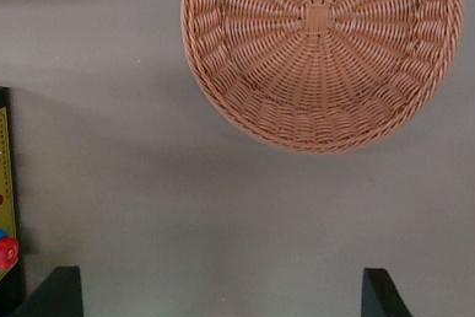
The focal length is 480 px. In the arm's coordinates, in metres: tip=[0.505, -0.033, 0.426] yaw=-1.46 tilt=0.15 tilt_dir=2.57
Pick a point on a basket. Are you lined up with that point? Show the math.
Basket: pixel (323, 11)
Spot straight below the gripper: (281, 68)
Gap right in the picture ≈ 0.048 m
Gap up in the picture ≈ 0.065 m
Picture right, in the arm's axes = (cos(yaw), sin(yaw)) = (cos(-1.46), sin(-1.46)) = (0.111, -0.994)
Picture up, in the arm's axes = (-sin(yaw), cos(yaw)) = (0.994, 0.111)
Move = gap right × picture right + gap up × picture up = 0.048 × (0.111, -0.994) + 0.065 × (0.994, 0.111) = (0.070, -0.040) m
Goal = tip + move = (0.505, -0.033) + (0.070, -0.040) = (0.575, -0.073) m
Length of the move = √(0.070² + (-0.040)²) = 0.081 m
Lined up (within 0.02 m)? 0.081 ≥ 0.02, so no
